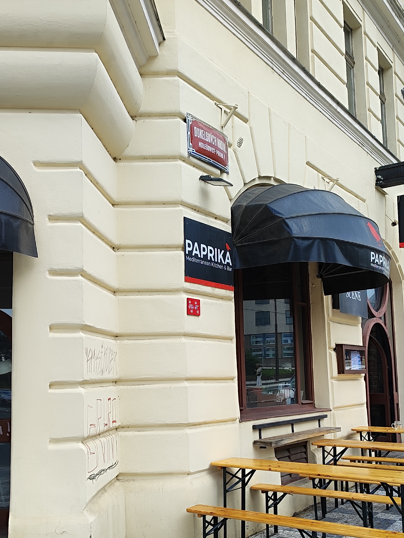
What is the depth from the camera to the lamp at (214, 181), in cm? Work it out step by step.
Edges: (199, 177), (233, 185)
Physical size across the line of sight ≈ 32.8 cm
Apparent size = √((233 − 199)² + (185 − 177)²) = 35 px
Focal length ≈ 610 px
Depth = focal length × physical size ÷ apparent size = 610 × 32.8 ÷ 35 = 571.7 cm
